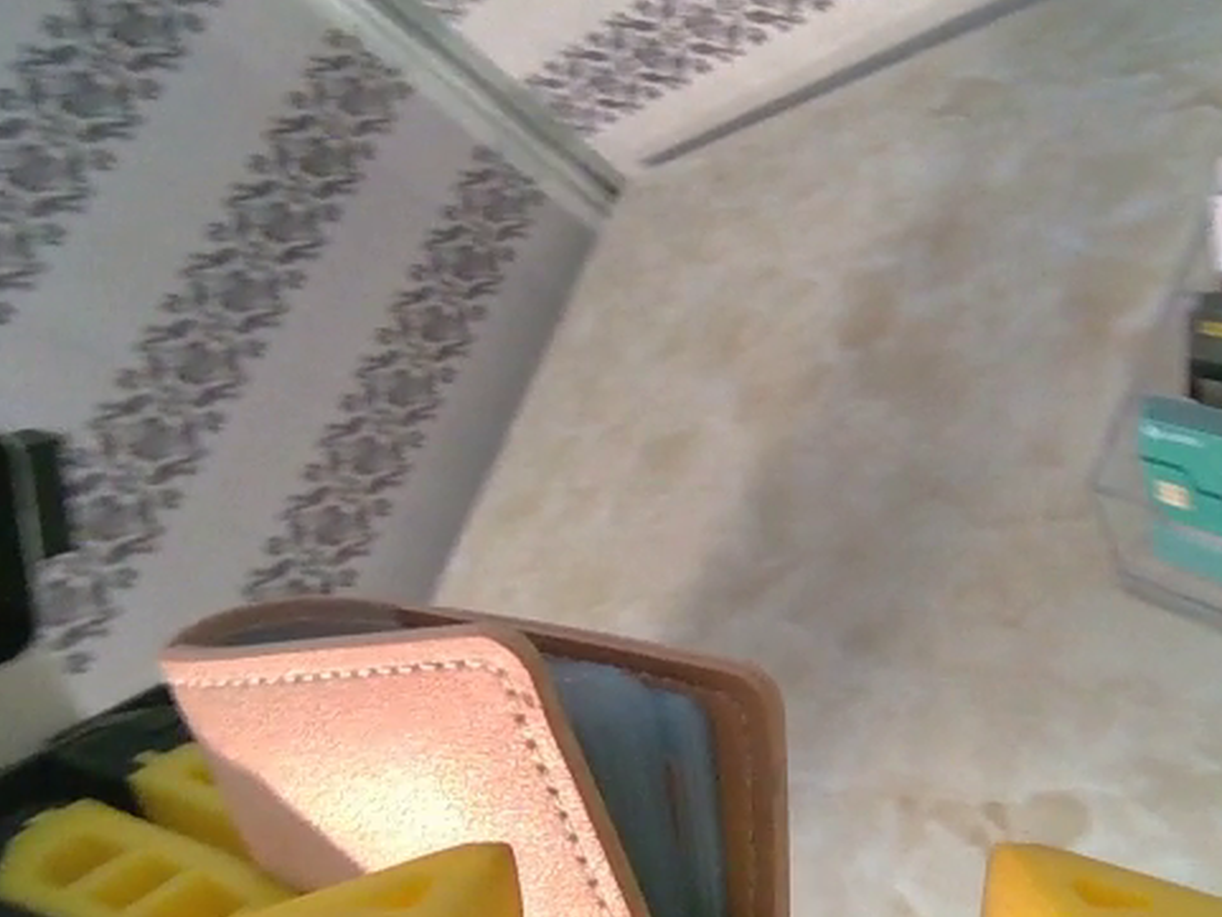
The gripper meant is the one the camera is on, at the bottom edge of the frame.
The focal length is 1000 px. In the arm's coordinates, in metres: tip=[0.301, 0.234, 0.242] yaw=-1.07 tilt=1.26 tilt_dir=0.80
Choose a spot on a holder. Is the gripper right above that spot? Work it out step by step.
Holder: pixel (481, 783)
Where the gripper would land: below the image
Error right in the image ≈ -0.026 m
Error up in the image ≈ 0.014 m
Image right, in the arm's axes = (cos(yaw), sin(yaw)) = (cos(-1.07), sin(-1.07)) = (0.480, -0.877)
Image up, in the arm's axes = (-sin(yaw), cos(yaw)) = (0.877, 0.480)
Move = error right × image right + error up × image up = -0.026 × (0.480, -0.877) + 0.014 × (0.877, 0.480) = (0.000, 0.030) m
Target = tip + move = (0.301, 0.234) + (0.000, 0.030) = (0.301, 0.264) m
Length of the move = √(0.000² + 0.030²) = 0.030 m
Lined up (within 0.02 m)? 0.030 ≥ 0.02, so no
